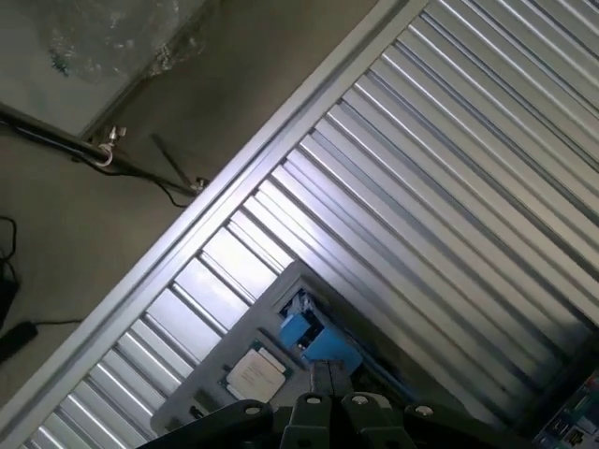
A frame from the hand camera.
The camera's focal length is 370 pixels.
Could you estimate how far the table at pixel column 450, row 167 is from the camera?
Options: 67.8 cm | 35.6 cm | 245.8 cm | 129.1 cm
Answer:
35.6 cm
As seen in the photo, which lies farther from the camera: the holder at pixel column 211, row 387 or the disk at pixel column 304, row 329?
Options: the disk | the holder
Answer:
the holder
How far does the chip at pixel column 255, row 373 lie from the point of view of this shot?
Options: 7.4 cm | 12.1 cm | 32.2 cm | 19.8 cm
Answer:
32.2 cm
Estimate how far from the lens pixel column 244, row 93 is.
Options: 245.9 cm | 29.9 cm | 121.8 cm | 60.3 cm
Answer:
121.8 cm
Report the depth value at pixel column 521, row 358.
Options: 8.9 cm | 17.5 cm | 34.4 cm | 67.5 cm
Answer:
34.4 cm
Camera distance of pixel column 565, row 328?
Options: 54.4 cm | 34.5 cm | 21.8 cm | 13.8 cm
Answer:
34.5 cm
